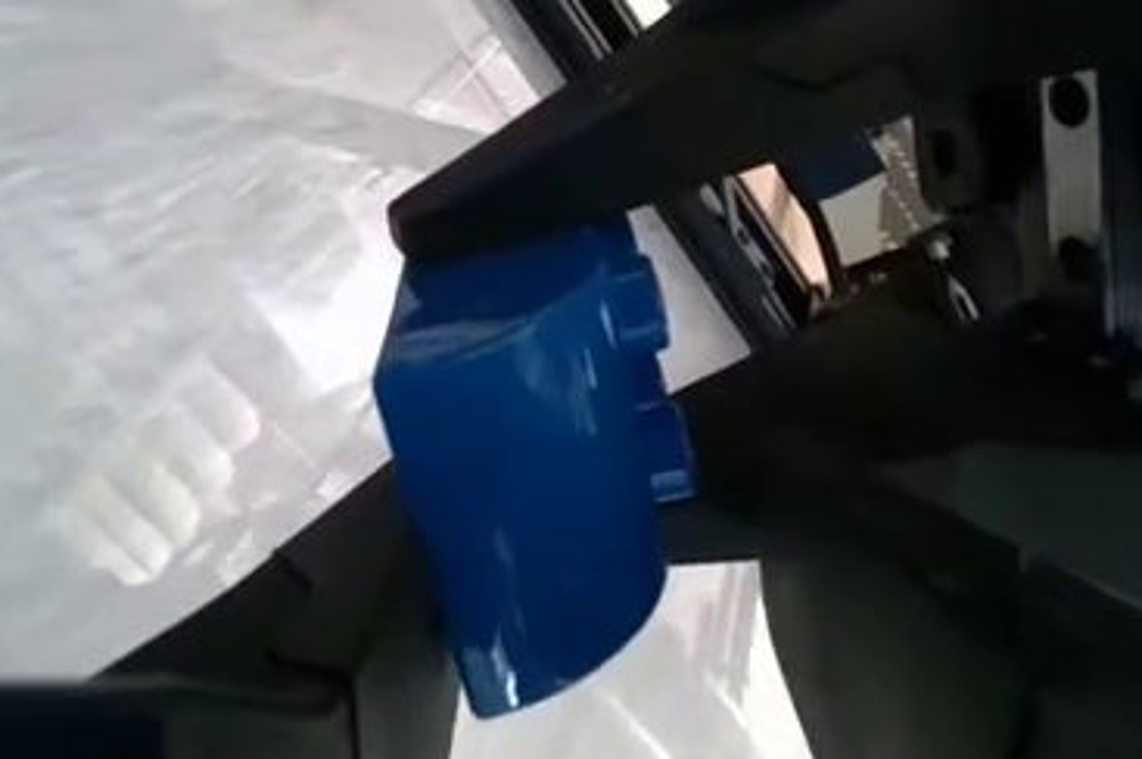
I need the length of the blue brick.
I make the blue brick about 4.5 cm.
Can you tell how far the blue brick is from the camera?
Roughly 9.0 cm from the viewpoint.
